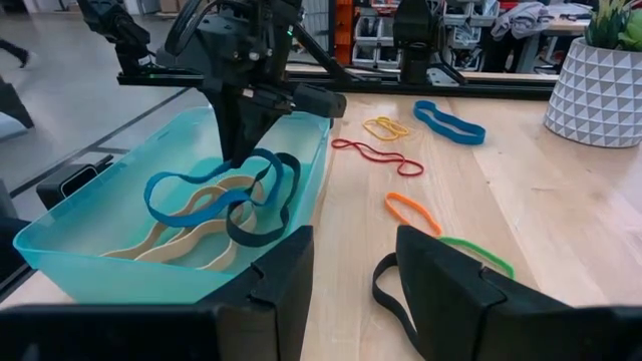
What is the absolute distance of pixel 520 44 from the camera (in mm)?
2044

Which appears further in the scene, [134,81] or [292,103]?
[134,81]

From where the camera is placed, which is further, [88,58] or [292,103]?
[88,58]

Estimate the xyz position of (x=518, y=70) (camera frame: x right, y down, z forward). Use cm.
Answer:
(132.7, -75.9, 219.1)

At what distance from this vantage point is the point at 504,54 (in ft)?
6.77

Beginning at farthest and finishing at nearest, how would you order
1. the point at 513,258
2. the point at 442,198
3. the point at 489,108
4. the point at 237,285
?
1. the point at 489,108
2. the point at 442,198
3. the point at 513,258
4. the point at 237,285

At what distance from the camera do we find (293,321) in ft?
0.24

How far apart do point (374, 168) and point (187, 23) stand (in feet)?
0.85

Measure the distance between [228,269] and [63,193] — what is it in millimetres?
172

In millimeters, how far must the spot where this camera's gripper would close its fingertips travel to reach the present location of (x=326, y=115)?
182

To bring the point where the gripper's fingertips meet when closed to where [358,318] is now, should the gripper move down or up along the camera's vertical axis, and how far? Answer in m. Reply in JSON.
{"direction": "down", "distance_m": 0.081}

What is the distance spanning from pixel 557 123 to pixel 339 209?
1.236 ft

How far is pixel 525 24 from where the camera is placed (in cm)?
179.6

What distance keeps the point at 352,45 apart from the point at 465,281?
2.42 m

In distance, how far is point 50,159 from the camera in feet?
6.79

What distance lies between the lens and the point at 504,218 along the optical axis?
330 mm

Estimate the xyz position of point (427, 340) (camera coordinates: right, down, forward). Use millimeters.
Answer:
(27, 40, 83)

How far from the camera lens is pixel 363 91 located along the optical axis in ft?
2.13

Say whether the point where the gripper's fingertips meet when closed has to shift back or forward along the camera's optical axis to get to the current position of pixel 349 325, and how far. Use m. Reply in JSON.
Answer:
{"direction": "forward", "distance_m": 0.125}

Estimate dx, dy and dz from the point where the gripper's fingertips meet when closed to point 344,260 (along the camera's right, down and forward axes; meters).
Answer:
(0.009, 0.050, 0.176)

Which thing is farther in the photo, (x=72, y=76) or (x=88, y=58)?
(x=88, y=58)

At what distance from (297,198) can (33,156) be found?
2.57 metres

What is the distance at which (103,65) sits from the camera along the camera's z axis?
3.91 m

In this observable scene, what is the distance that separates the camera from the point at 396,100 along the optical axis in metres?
0.61

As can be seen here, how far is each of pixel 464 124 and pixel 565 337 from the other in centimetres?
50.2

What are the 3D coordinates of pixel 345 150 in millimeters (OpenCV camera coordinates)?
(32, -44, 453)

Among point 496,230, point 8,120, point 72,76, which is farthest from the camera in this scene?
point 72,76
